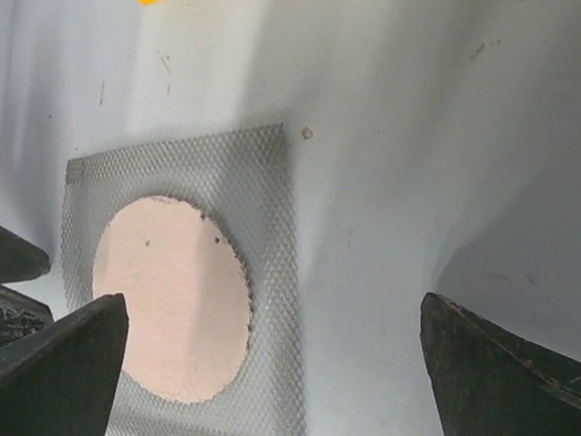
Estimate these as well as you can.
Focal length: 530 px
Q: I want to know how far the surface at (341, 222) is from the camera. (in centimetres) No need to be exact.
A: 17 centimetres
Q: The surface at (499, 378) is how far from the camera, in centimetres? No need to be exact.
A: 10 centimetres
Q: Measure how much further back the surface at (177, 366) is relative to the surface at (330, 323). (in centimetres) No need to be exact.
A: 4 centimetres
Q: Tell me how far into the scene the surface at (407, 184) sits, measured from the camera. (in centimetres) No need to be exact.
A: 16 centimetres
Q: The surface at (436, 311) or the surface at (51, 91), farther from camera?
A: the surface at (51, 91)
